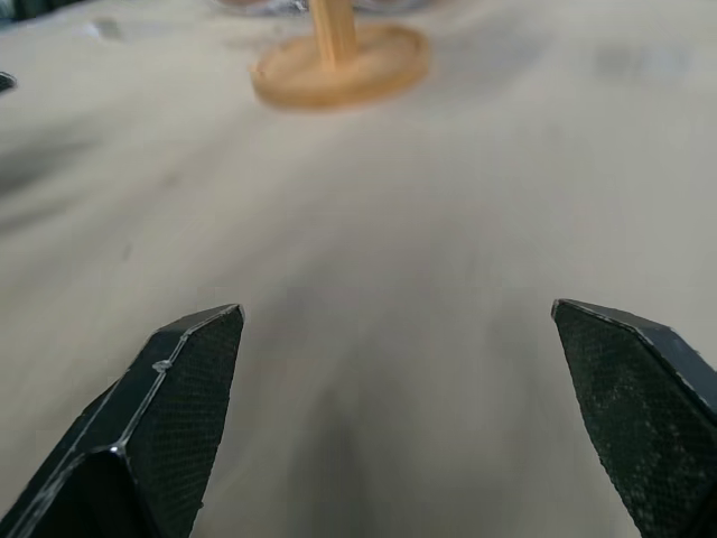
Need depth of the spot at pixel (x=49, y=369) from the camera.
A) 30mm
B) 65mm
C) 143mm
C
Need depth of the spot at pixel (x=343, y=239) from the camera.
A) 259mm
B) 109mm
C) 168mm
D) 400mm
C
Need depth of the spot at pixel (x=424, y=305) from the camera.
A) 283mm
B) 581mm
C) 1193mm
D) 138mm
D
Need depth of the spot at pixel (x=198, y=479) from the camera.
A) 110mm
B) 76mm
B
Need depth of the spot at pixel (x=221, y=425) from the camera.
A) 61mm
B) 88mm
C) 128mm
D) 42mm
B
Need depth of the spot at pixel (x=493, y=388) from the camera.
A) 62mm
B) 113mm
B
